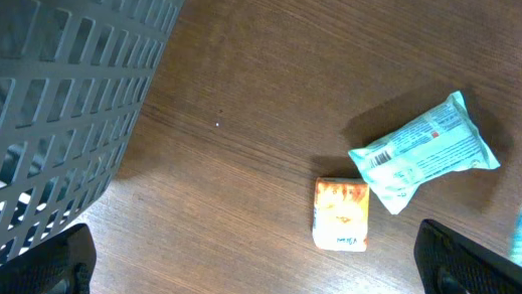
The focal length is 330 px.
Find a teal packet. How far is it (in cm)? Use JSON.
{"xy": [439, 145], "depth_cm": 31.5}
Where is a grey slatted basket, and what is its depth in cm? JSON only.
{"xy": [56, 11], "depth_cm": 15.1}
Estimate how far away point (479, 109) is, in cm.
34.7
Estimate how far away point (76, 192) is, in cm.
27.8
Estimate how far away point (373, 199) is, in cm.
36.6
